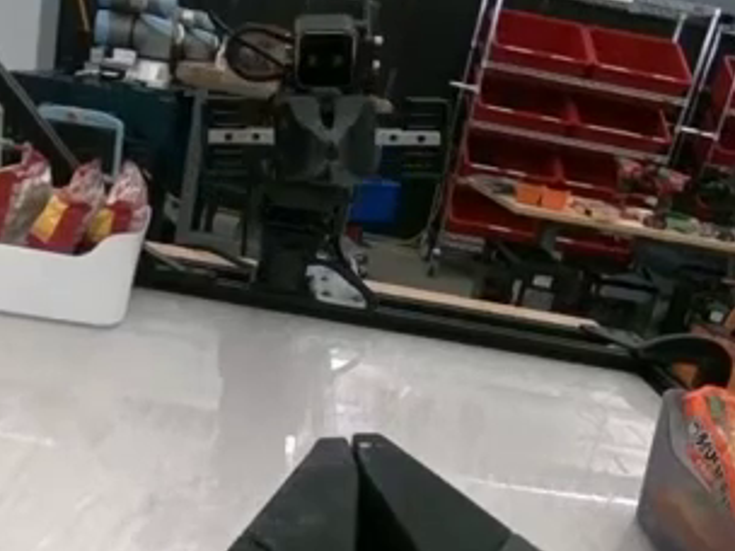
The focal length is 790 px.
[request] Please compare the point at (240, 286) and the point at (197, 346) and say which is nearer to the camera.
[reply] the point at (197, 346)
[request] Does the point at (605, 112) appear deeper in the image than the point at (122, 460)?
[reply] yes
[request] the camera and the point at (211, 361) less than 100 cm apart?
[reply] yes
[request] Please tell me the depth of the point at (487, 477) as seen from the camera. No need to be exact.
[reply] 51 cm
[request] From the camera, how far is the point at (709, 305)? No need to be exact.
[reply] 311 cm
